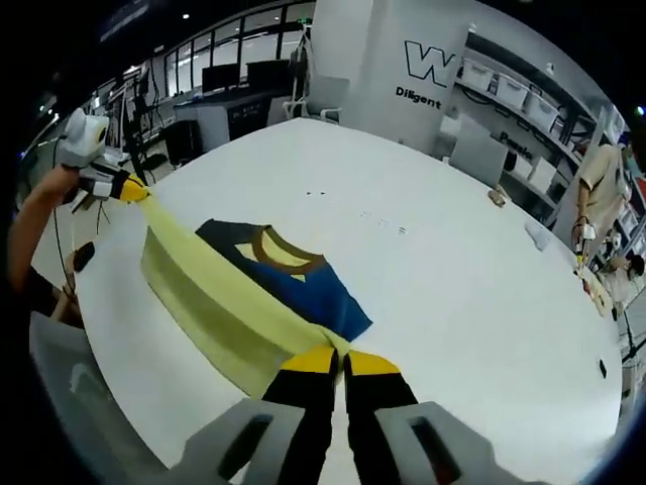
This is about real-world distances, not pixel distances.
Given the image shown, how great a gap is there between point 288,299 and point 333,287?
7.1 centimetres

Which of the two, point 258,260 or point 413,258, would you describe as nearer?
point 258,260

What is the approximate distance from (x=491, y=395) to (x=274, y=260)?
43.7 cm

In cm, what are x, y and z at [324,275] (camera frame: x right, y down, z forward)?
(-1.6, 3.4, 33.5)

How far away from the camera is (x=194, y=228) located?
37.2 centimetres

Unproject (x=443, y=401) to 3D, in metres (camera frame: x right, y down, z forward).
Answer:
(0.155, 0.211, 0.221)

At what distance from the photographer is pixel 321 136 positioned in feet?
2.50

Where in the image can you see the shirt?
[212,293]

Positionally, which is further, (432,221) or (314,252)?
(432,221)

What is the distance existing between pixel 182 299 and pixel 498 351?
1.746 feet

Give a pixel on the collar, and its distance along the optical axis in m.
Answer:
(282,251), 0.357 m

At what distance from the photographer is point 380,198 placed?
1.667ft

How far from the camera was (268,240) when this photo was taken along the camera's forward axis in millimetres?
367

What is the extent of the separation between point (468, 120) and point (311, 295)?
210.5cm

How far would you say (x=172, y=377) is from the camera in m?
0.19

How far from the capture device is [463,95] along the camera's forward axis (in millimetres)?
1481

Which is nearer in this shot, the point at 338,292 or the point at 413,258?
the point at 338,292

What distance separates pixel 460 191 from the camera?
24.71 inches

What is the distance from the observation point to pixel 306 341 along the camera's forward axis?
0.415ft
